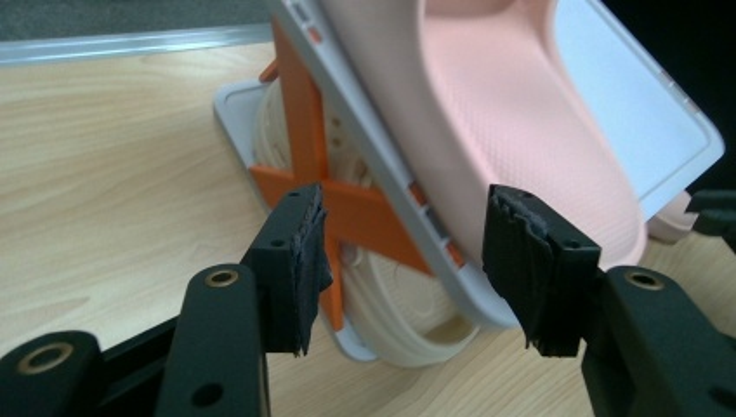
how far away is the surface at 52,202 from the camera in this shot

25.5 centimetres

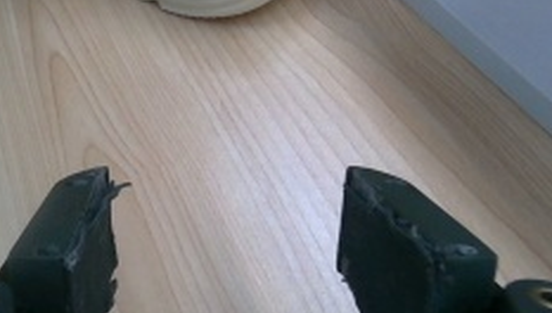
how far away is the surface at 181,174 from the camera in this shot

20.2 centimetres

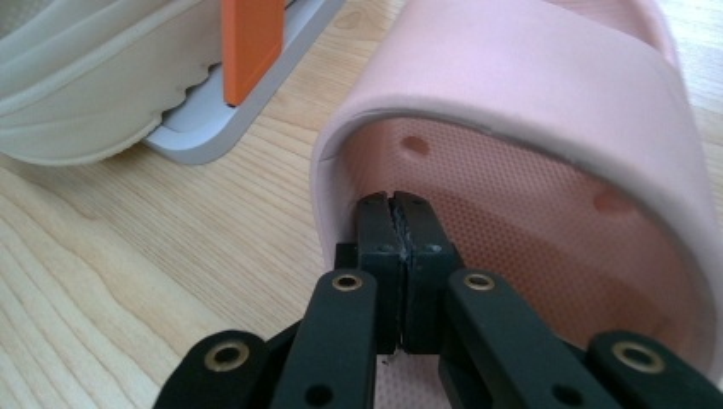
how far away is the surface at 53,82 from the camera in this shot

13.1 centimetres

